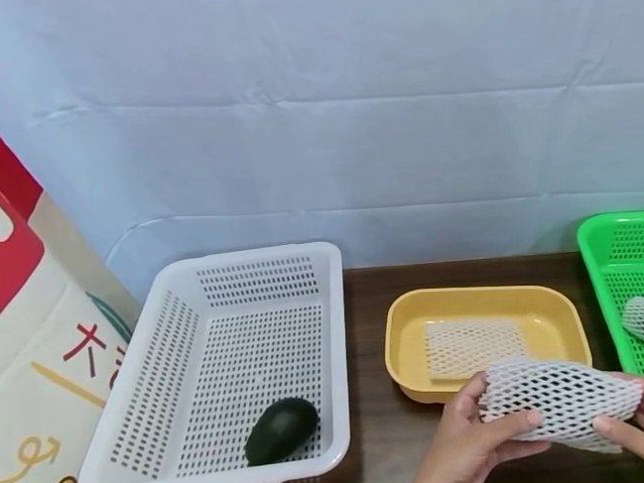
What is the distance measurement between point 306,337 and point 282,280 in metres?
0.107

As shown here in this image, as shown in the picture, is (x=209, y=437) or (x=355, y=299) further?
(x=355, y=299)

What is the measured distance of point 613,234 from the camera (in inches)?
25.80

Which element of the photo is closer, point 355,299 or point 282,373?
point 282,373

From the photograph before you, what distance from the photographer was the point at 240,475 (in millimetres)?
518

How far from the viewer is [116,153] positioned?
0.672 metres

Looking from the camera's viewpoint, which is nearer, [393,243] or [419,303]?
[419,303]

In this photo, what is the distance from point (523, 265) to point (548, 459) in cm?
34.0

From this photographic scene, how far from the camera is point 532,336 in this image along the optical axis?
24.28 inches

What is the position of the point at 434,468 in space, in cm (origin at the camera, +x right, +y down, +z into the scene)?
(9.3, 20.7, 39.2)

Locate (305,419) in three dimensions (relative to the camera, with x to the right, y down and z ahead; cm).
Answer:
(-1.8, 23.5, 58.8)

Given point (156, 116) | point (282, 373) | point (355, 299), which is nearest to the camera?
point (156, 116)

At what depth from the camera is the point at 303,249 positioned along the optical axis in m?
0.730

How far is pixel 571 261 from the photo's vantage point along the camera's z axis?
2.364ft

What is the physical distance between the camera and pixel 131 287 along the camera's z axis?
2.527ft

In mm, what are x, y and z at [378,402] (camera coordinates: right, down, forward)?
(75, 234, 629)

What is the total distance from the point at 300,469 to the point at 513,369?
0.778 feet

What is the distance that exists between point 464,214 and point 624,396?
374 mm

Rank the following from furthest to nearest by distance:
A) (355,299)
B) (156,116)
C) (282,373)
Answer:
(355,299) → (282,373) → (156,116)

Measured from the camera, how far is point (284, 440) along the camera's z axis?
1.854 ft

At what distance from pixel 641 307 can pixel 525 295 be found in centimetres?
14.9

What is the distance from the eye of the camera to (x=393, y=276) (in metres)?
0.817

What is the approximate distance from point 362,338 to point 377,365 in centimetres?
5.0
